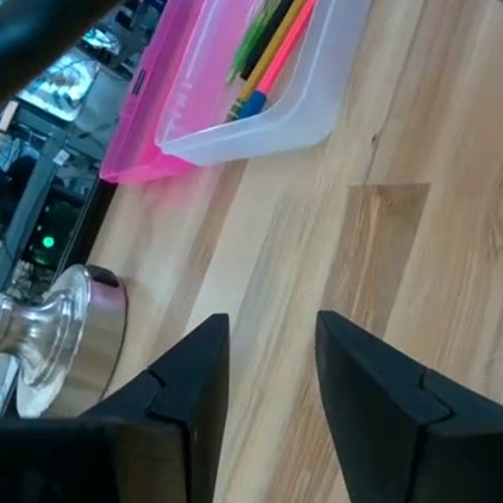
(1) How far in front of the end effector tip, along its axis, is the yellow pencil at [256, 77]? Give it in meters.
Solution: 0.208 m
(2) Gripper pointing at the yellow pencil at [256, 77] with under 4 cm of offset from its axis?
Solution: no
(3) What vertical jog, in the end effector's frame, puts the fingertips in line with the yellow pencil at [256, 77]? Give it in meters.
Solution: up by 0.064 m
